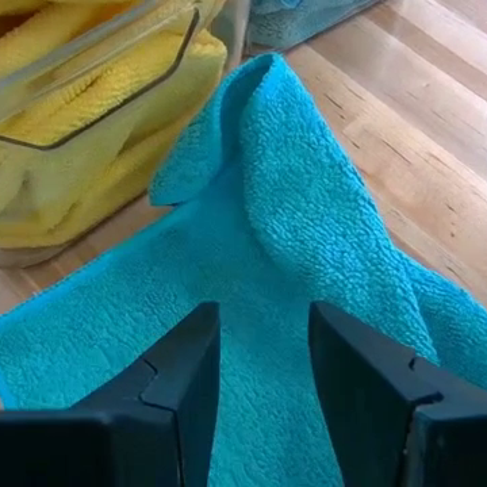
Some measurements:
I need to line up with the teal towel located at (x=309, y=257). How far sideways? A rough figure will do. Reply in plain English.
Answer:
For the fingers to line up with the teal towel located at (x=309, y=257), the hand should shift 2 centimeters right.
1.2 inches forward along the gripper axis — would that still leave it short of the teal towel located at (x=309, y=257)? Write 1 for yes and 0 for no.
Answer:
1
